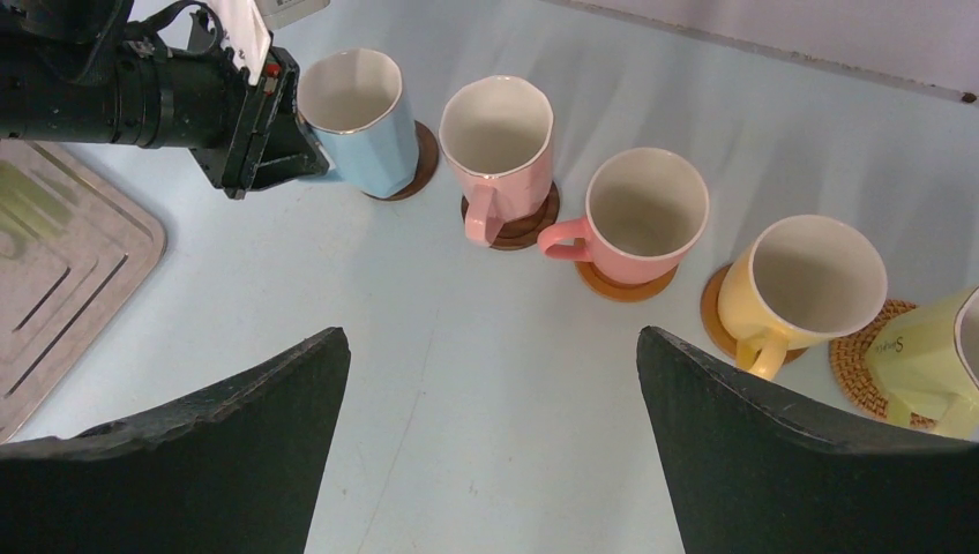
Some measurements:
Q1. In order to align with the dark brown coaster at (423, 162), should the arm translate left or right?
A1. Left

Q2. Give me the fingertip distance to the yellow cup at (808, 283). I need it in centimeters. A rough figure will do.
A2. 31 cm

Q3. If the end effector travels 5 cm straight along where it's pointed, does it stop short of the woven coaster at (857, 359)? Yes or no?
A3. Yes

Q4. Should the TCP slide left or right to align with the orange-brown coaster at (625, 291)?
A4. Right

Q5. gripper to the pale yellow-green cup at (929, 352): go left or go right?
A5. Right

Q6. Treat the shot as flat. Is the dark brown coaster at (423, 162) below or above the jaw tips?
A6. Above

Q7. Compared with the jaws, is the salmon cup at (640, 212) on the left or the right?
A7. Right

